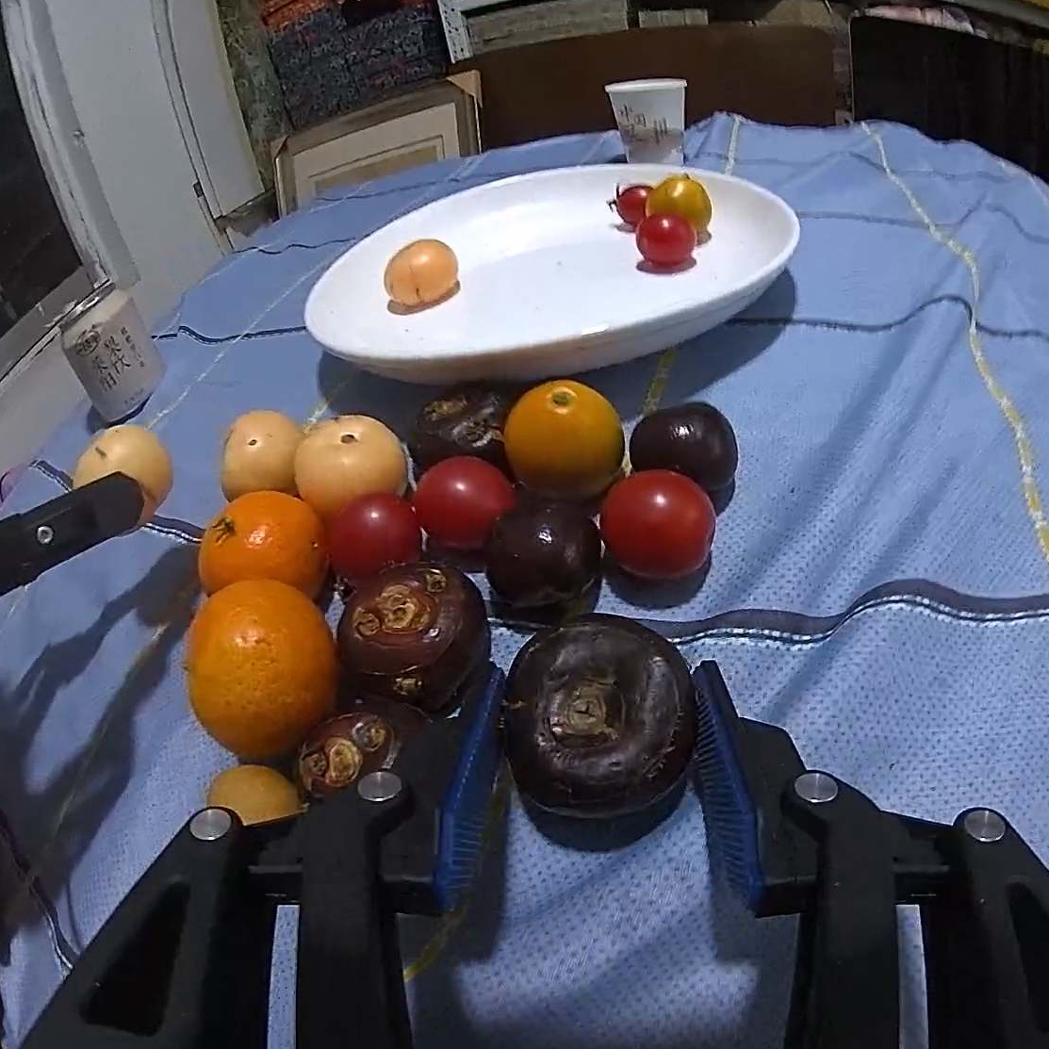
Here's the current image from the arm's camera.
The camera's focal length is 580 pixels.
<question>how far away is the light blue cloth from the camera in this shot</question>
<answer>The camera is 139 millimetres from the light blue cloth.</answer>
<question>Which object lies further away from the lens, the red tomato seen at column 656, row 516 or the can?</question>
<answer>The can is more distant.</answer>
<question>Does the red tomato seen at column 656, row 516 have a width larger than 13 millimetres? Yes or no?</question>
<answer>yes</answer>
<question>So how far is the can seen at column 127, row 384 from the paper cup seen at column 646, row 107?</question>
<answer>approx 467 millimetres</answer>
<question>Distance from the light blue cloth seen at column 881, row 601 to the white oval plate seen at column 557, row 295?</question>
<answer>Straight line: 213 millimetres.</answer>
